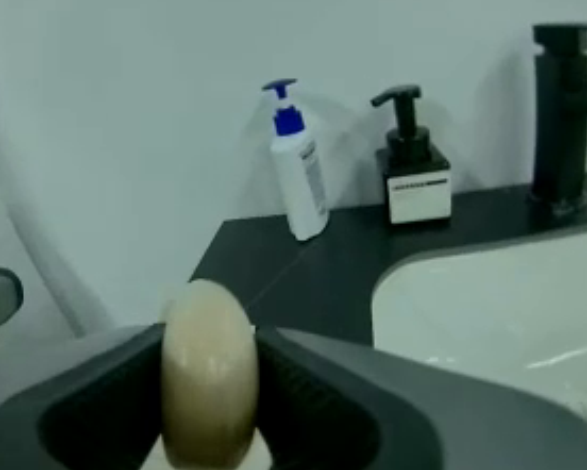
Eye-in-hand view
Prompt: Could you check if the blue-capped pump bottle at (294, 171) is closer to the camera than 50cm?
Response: yes

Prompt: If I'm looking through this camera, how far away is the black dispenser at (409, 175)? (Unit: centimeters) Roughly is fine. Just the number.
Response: 32

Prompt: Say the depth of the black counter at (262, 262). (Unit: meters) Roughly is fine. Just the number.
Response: 0.34

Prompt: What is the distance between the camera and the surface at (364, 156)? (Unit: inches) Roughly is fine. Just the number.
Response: 15

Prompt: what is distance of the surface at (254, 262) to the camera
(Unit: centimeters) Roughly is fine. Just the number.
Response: 35

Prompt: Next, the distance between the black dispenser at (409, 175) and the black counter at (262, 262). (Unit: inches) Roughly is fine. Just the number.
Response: 7

